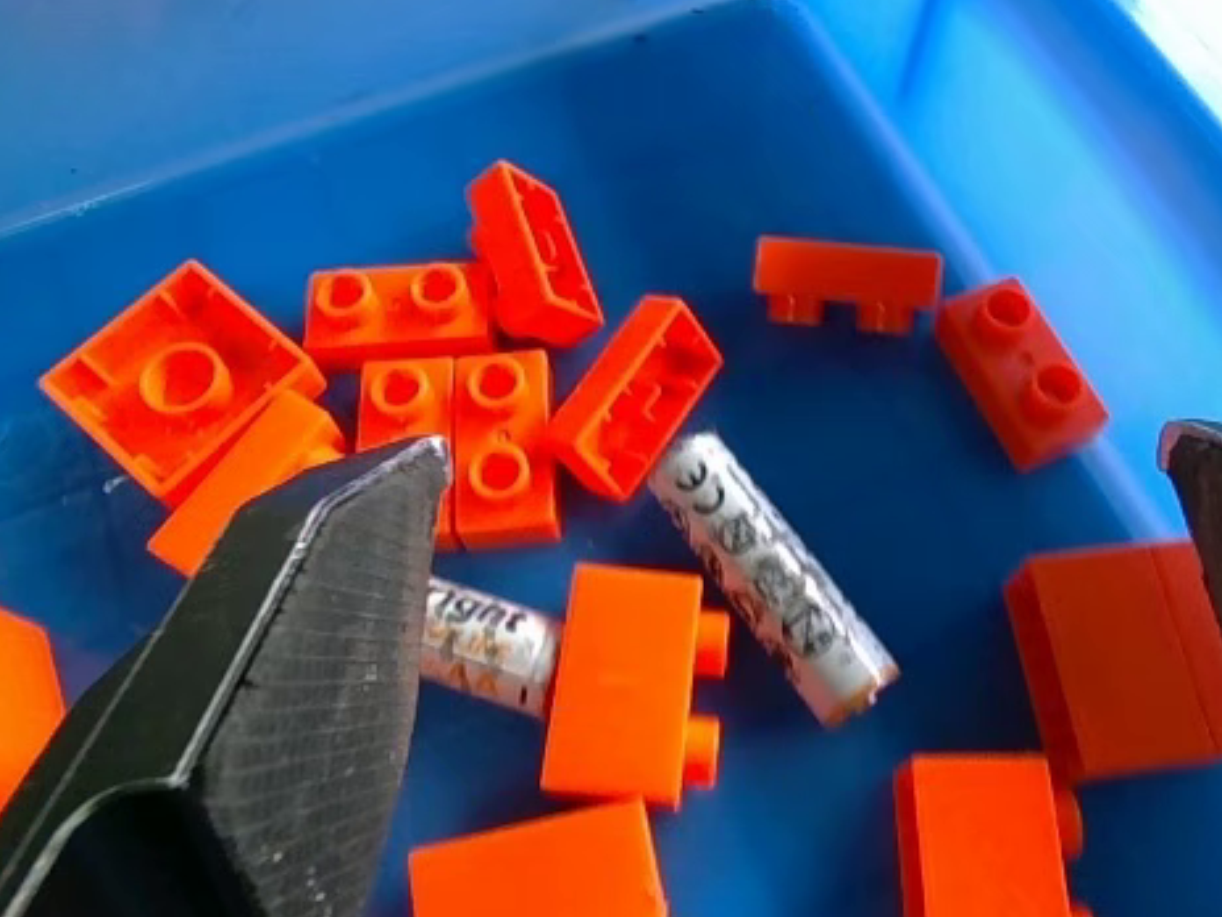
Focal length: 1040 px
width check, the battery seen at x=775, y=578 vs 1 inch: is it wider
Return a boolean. false
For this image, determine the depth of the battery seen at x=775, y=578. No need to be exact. 15 centimeters.
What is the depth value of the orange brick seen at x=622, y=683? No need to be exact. About 14 centimeters from the camera.
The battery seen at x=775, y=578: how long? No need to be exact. Approximately 5 centimeters.
